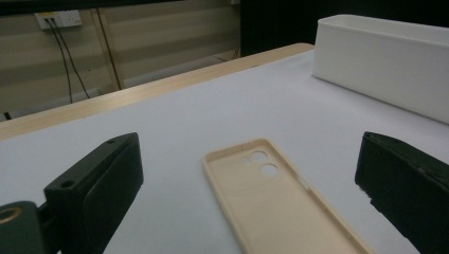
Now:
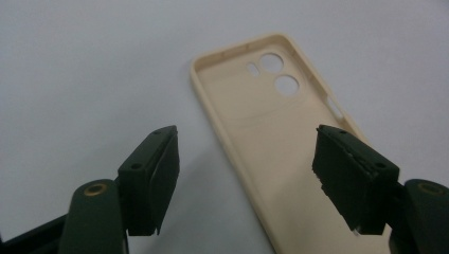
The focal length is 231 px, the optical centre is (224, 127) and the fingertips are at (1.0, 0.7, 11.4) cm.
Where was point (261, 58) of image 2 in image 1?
[251, 154]
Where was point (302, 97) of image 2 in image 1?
[280, 177]
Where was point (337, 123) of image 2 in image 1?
[306, 193]
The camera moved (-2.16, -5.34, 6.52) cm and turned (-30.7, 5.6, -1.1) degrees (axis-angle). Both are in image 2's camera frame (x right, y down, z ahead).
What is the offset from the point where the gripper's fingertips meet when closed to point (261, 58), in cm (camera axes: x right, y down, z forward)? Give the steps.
In image 1: (251, 154)
Lens distortion: small
Without the rotation = (251, 154) rotated by (30.7, -5.6, 1.1) degrees = (230, 25)
Shift in y = 25 - 58 = -33 px
Pixels from centre = 25 - 127 = -102 px
Depth = (focal length * move down - pixels from centre * move ahead) / shift = (231 * (-5.34) - (-102) * 6.52) / (-33) = (-1233.54 - (-665.04)) / (-33) = -568.5 / (-33) = 17.2 cm
Right of the camera = (x - centre x) * depth / focal length = (261 - 224) * 17.2 / 231 = 2.8 cm
Down from the camera = (y - centre y) * depth / focal length = (58 - 127) * 17.2 / 231 = -5.1 cm
From the fingertips = (right, down, depth) - fingertips = (2.8, -5.1, 17.2) - (1.0, 0.7, 11.4) = (1.8, -5.8, 5.8) cm
If I closed now, would that point be between the fingertips? no
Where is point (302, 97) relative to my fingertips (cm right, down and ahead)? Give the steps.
In image 1: (280, 177)
Lens distortion: small
Without the rotation = (280, 177) rotated by (30.7, -5.6, 1.1) degrees = (258, 51)
Shift in y = 51 - 97 = -46 px
Pixels from centre = 51 - 127 = -76 px
Depth = (focal length * move down - pixels from centre * move ahead) / shift = (231 * (-5.34) - (-76) * 6.52) / (-46) = (-1233.54 - (-495.52)) / (-46) = -738.02 / (-46) = 16.0 cm
Right of the camera = (x - centre x) * depth / focal length = (302 - 224) * 16.0 / 231 = 5.4 cm
Down from the camera = (y - centre y) * depth / focal length = (97 - 127) * 16.0 / 231 = -2.1 cm
From the fingertips = (right, down, depth) - fingertips = (5.4, -2.1, 16.0) - (1.0, 0.7, 11.4) = (4.4, -2.8, 4.6) cm
If I closed now, would that point be between the fingertips? no
